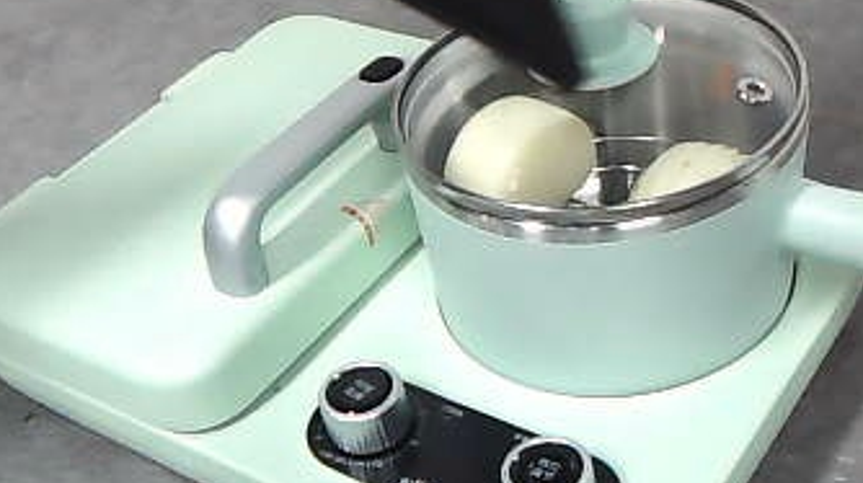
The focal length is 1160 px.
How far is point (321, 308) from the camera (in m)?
0.49
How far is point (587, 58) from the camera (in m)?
0.42
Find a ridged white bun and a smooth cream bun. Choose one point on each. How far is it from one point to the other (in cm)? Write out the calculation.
Ridged white bun: at (688, 169), depth ≈ 42.9 cm
Smooth cream bun: at (518, 153), depth ≈ 46.0 cm
Gap across the image ≈ 6.4 cm
Depth gap = 46.0 - 42.9 = 3.1 cm
Total distance = √(gap across the image² + depth gap²) = √(6.4² + 3.1²) = 7.1 cm
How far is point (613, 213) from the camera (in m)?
0.39
